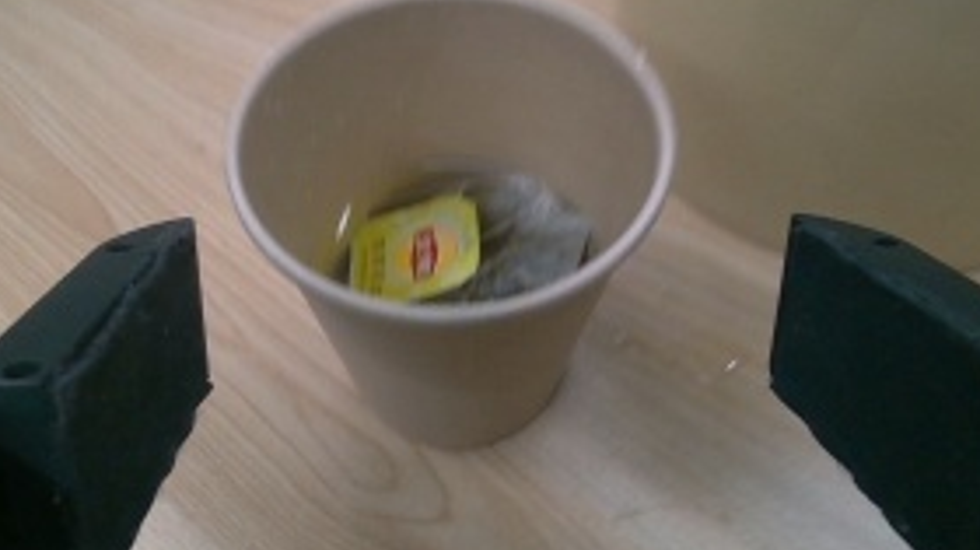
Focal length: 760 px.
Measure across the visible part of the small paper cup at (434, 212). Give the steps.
Physical span ~ 7.1 cm
Endpoints: (308, 301), (646, 63)
Span in the image = sqrt((646 - 308)**2 + (301 - 63)**2) = 413 px
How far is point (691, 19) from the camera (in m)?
0.18
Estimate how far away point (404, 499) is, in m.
0.17
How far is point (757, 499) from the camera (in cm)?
16.7
